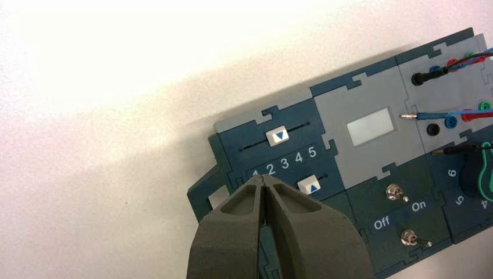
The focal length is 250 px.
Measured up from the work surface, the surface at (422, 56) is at 3 inches.
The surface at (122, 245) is 0 inches above the work surface.
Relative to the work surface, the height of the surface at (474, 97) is 3 inches.
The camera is 13 inches above the work surface.
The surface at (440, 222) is 3 inches above the work surface.
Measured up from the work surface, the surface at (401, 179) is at 3 inches.
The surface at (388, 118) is 3 inches above the work surface.
